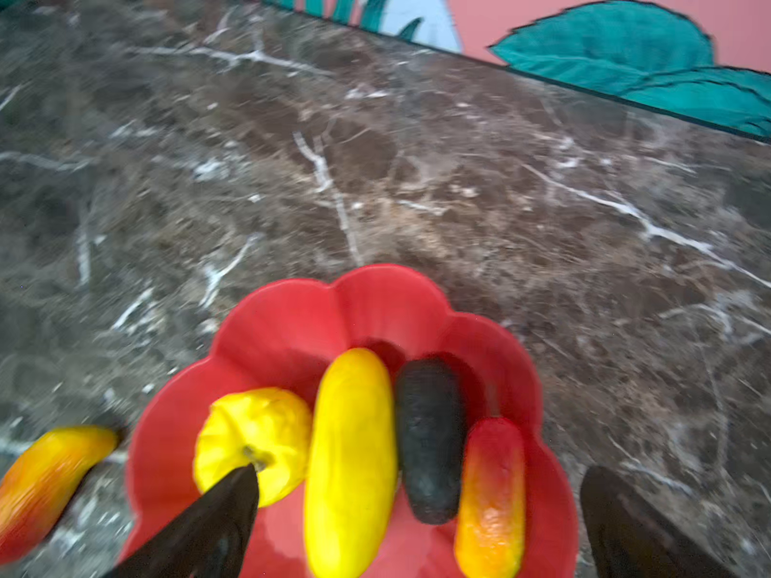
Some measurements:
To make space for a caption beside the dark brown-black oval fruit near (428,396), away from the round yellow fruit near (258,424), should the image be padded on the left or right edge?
Right.
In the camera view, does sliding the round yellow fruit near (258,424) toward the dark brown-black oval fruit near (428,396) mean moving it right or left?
Right.
